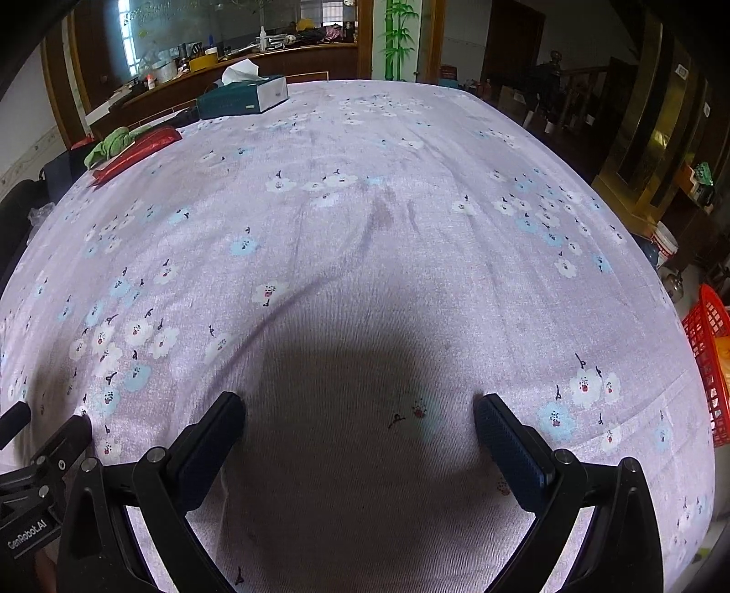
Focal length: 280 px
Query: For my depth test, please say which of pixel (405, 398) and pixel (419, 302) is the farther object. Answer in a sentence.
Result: My answer is pixel (419, 302).
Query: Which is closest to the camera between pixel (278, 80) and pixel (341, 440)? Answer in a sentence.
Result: The nearer one is pixel (341, 440).
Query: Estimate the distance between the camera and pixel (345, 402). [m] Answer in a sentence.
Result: Pixel (345, 402) sits about 0.114 meters away.
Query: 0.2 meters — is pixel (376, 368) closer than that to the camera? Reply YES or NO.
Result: YES
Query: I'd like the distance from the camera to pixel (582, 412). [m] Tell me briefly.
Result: About 0.104 meters.
